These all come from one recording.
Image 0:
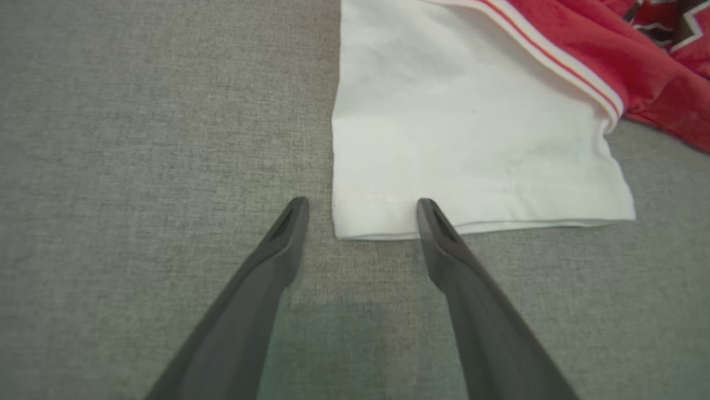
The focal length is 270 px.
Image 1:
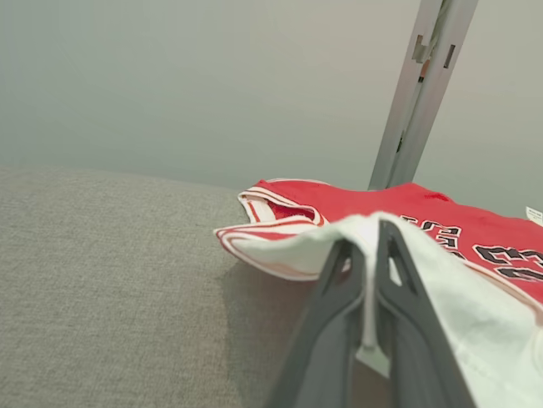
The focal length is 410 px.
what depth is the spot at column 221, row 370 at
About 0.220 meters from the camera.
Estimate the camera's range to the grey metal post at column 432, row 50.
Its depth is about 0.576 meters.
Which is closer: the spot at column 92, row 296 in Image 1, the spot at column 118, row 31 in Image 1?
The closer one is the spot at column 92, row 296 in Image 1.
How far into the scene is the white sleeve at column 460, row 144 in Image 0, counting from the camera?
Approximately 0.115 meters.
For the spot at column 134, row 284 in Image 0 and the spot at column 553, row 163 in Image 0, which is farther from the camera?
The spot at column 553, row 163 in Image 0 lies farther out.
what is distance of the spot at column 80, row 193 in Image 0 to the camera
Approximately 0.093 meters.
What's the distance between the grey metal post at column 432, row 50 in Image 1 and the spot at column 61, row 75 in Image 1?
They're about 0.527 meters apart.
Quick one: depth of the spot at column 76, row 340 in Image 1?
It's about 0.231 meters away.
